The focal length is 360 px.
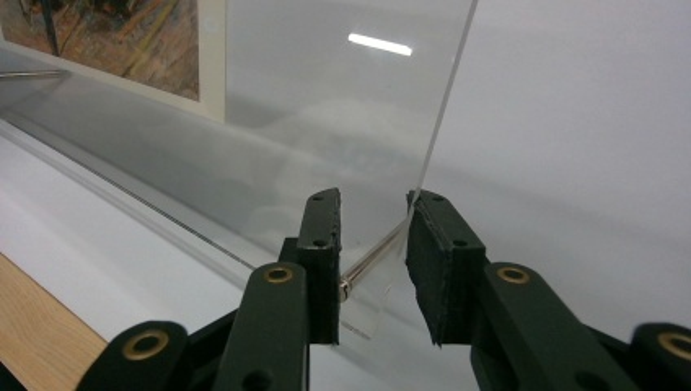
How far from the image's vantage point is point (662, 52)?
0.214 meters

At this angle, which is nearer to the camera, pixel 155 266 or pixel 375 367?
pixel 375 367

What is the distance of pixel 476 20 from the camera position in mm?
257

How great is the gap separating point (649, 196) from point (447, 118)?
0.334ft

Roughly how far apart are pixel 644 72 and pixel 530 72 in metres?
0.062

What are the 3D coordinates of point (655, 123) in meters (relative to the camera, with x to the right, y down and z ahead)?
(0.163, -0.038, 0.184)

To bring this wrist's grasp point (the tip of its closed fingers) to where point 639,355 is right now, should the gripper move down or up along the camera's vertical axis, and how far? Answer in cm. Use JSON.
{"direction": "down", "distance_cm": 1.9}

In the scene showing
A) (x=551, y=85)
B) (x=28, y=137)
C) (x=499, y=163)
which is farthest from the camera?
(x=28, y=137)

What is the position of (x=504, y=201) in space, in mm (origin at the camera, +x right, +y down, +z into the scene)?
(76, 3, 169)

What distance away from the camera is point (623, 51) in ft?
0.717

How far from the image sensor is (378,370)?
0.142 m

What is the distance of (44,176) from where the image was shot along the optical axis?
0.238 metres

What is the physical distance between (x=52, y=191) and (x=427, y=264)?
0.255 m

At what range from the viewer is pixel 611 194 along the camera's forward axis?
164 mm

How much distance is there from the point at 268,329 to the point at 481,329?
0.043m

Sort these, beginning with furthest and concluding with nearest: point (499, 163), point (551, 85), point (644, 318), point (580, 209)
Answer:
point (551, 85) → point (499, 163) → point (580, 209) → point (644, 318)

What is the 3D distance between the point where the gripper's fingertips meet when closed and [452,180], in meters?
0.083

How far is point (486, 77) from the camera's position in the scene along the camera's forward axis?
0.725 feet

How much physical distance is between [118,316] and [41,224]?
9.2cm

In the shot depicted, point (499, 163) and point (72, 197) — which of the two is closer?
point (499, 163)

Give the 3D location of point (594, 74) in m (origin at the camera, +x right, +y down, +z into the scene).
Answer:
(0.149, -0.073, 0.211)

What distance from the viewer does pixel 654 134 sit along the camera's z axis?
0.591 ft

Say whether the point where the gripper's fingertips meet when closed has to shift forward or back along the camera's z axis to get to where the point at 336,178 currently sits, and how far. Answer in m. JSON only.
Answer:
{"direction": "forward", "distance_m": 0.074}

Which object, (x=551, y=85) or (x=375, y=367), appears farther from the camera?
(x=551, y=85)

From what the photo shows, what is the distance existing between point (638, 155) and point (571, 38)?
102mm

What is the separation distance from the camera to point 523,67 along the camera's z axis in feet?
0.728

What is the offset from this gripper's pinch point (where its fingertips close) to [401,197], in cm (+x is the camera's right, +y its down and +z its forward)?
(1.9, -0.5, 6.3)
